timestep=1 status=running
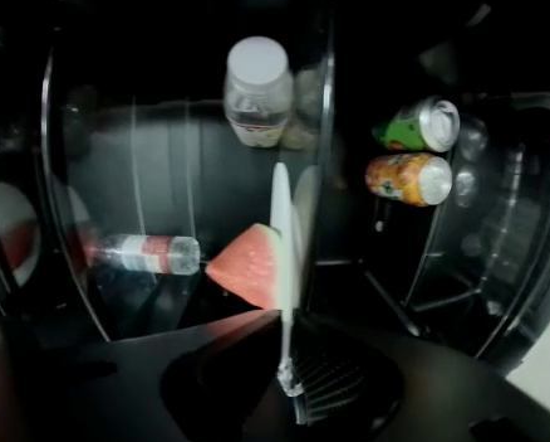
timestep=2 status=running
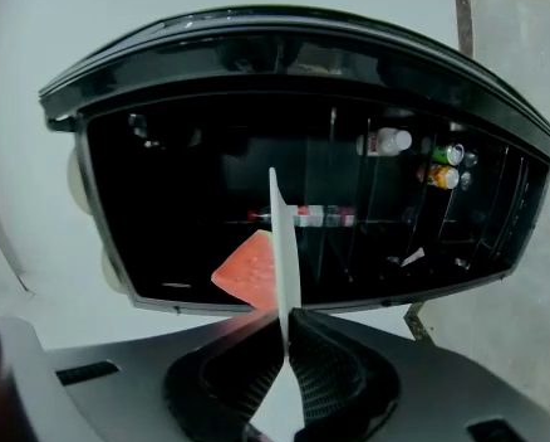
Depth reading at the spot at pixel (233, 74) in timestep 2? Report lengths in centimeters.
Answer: 15.4 centimeters.
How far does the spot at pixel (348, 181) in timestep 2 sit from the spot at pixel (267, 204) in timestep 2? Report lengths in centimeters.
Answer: 25.0 centimeters.
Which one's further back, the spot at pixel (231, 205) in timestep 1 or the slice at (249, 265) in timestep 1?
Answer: The spot at pixel (231, 205) in timestep 1.
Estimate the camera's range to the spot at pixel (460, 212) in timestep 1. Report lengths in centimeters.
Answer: 19.3 centimeters.
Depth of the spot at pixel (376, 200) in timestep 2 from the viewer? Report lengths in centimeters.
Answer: 55.4 centimeters.
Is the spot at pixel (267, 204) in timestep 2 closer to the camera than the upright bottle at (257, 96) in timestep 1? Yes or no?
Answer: No.
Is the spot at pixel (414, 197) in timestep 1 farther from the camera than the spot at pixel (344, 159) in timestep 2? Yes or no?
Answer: No.
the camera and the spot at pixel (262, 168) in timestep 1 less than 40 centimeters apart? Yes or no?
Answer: Yes.
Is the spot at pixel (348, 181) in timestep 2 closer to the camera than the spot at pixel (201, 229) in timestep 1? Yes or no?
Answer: No.
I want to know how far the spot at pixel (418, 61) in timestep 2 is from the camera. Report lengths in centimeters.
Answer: 12.7 centimeters.
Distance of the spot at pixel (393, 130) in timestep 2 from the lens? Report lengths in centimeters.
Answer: 33.3 centimeters.
